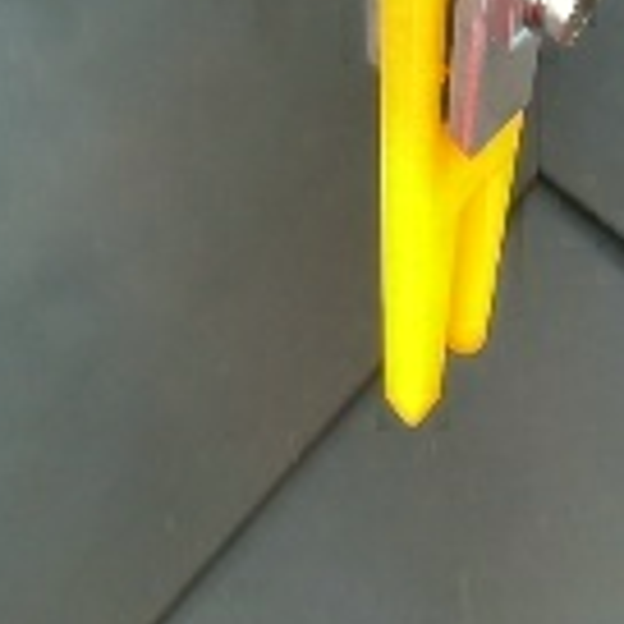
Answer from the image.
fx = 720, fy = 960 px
1. What's the distance from my viewpoint to the spot at (318, 236) in centimetres?
36.5cm.
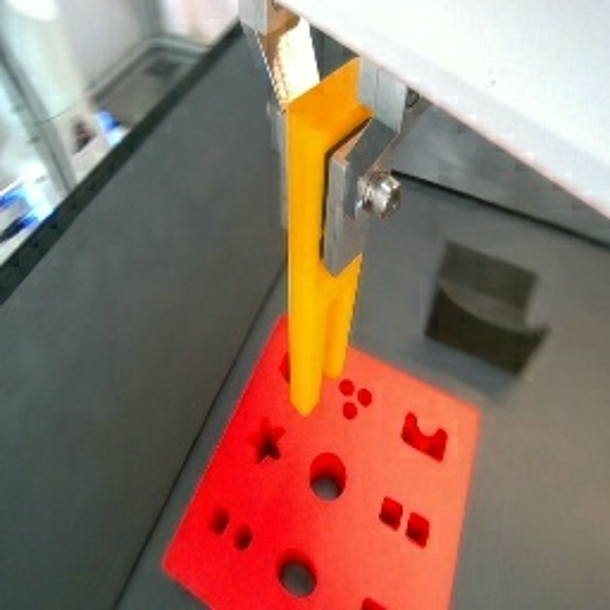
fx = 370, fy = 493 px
2. What's the distance from my viewpoint to the spot at (46, 399) in centimetres?
33.1cm.
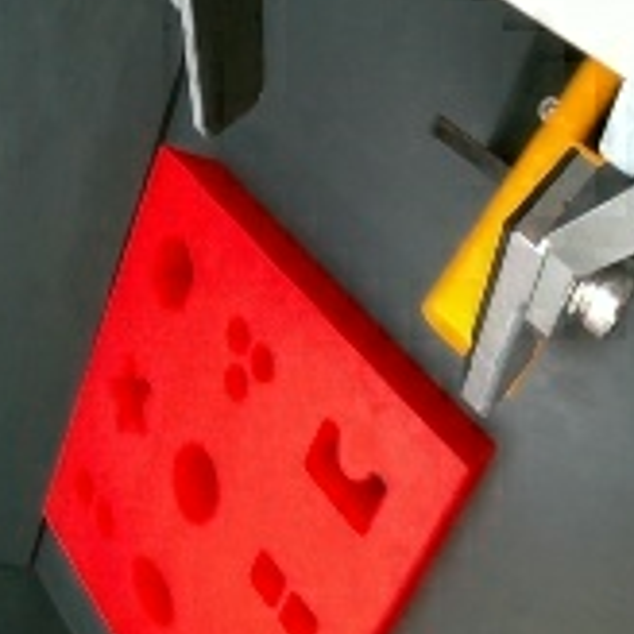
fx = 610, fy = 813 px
3. What's the distance from my viewpoint to the spot at (199, 1) in centimetres?
14.9cm.
